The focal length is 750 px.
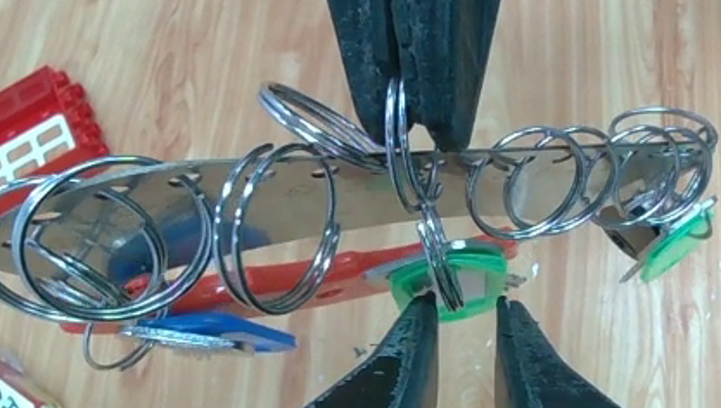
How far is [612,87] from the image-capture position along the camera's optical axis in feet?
1.371

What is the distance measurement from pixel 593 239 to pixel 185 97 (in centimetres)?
26.8

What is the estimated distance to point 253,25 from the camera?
0.497 meters

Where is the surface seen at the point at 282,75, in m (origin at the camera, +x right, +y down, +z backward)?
(-0.046, -0.080, -0.479)

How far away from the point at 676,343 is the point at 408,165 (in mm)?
310

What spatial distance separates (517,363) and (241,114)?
1.285 ft

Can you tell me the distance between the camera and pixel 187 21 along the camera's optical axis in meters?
0.512

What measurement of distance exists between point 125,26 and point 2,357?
220mm

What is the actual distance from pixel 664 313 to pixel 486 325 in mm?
94

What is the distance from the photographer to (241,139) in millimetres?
472

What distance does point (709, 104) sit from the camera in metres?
0.399

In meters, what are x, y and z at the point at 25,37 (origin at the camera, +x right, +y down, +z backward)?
(-0.221, -0.112, -0.542)

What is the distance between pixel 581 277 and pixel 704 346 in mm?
72

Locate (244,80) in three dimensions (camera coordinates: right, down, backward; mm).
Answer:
(-70, -77, -485)

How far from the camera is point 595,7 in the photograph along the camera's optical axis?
0.437m

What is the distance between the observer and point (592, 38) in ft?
1.414

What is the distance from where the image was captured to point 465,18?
0.324 ft

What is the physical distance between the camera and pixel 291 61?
481mm

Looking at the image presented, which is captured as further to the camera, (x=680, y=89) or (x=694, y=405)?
(x=680, y=89)
